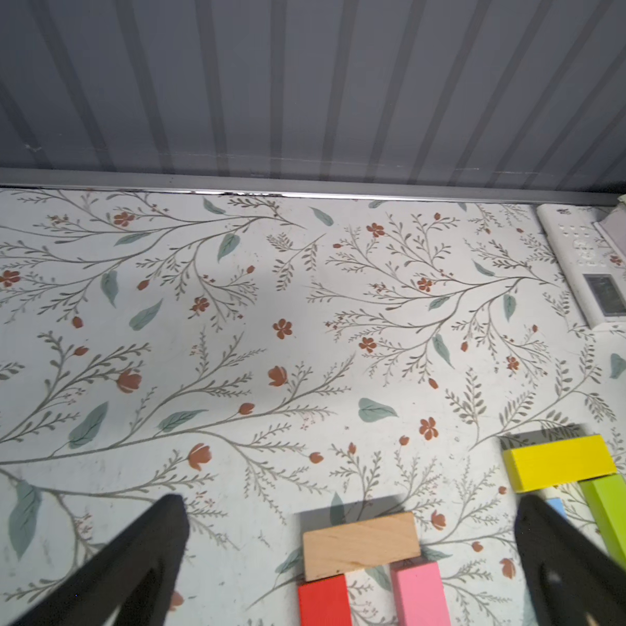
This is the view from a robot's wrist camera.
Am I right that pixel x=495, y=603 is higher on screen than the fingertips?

no

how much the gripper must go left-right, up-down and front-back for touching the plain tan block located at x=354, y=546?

right: 4 millimetres, down: 138 millimetres and forward: 74 millimetres

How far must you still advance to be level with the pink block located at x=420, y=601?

55 millimetres

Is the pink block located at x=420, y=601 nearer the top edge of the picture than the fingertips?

no

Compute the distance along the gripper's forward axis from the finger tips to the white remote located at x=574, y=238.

332 millimetres

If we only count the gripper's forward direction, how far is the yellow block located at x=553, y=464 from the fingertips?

133 millimetres

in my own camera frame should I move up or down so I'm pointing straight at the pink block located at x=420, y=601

down

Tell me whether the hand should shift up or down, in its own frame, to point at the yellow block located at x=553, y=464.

down

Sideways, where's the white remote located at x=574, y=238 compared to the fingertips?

right: 258 millimetres

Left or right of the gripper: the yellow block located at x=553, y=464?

right

